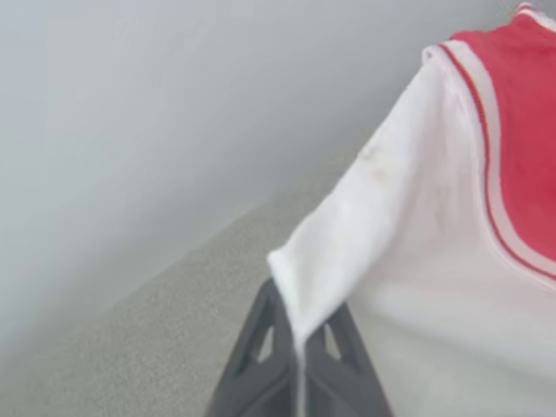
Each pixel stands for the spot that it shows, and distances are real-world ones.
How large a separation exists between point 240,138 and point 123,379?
0.292 meters

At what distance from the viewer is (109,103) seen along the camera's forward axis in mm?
518

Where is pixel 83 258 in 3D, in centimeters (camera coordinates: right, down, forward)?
(-21.8, 5.8, 61.2)

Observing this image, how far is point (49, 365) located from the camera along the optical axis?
0.431 meters

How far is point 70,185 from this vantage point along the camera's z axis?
1.814ft

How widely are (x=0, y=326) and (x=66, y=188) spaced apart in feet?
0.675

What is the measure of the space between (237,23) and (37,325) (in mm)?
420

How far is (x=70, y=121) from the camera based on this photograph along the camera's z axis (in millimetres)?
513

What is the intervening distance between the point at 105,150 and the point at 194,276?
0.183 metres

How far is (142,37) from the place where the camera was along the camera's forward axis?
0.493m

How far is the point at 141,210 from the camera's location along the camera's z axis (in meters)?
0.599

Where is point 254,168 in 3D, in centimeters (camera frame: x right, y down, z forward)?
(-2.6, -4.5, 61.8)

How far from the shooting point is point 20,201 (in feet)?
1.785

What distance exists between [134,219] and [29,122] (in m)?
0.150

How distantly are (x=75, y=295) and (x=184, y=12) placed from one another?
0.350 meters

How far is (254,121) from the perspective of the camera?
0.582m

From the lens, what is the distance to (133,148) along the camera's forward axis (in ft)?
1.808

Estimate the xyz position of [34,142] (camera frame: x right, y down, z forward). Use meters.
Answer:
(-0.225, -0.060, 0.515)
